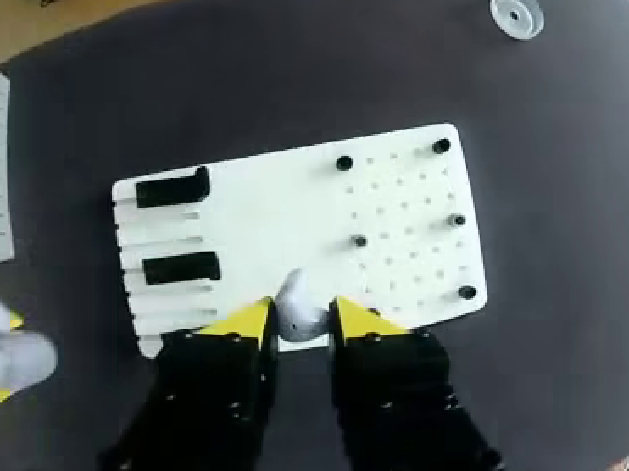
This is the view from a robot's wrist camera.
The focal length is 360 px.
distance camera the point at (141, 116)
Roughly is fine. 279 millimetres
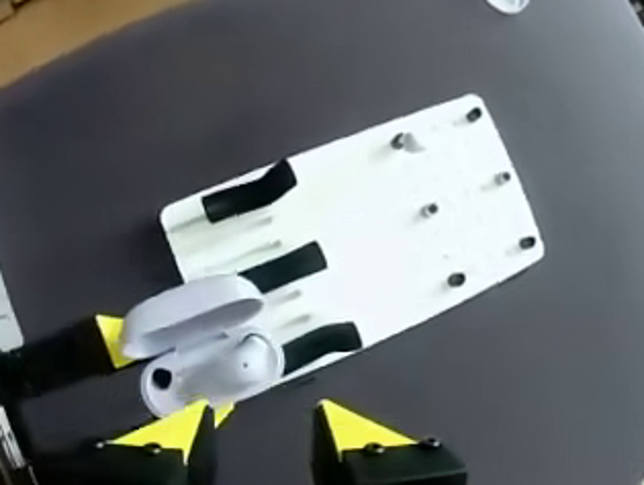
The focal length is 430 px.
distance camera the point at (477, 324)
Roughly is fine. 349 millimetres
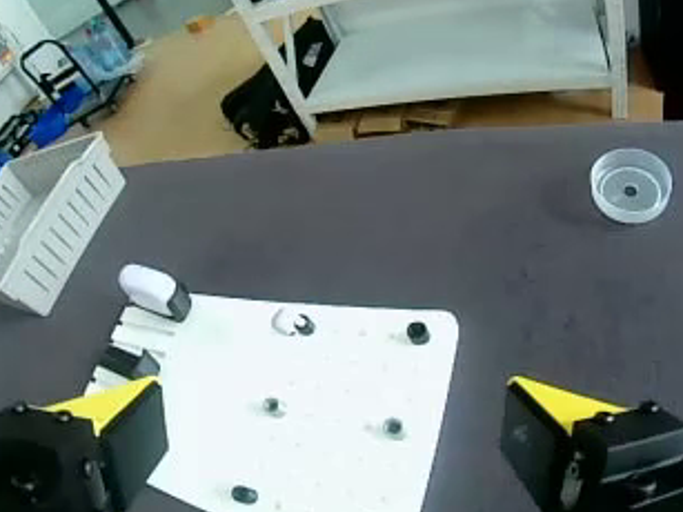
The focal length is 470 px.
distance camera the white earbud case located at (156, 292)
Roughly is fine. 342 millimetres
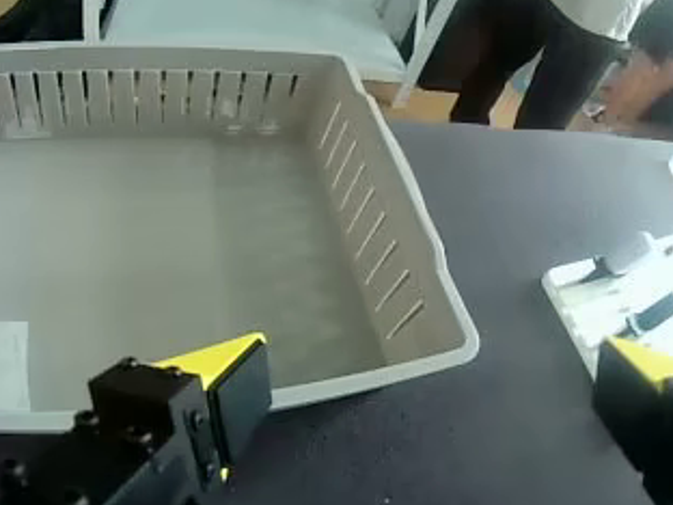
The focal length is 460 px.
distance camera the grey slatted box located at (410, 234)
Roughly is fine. 254 millimetres
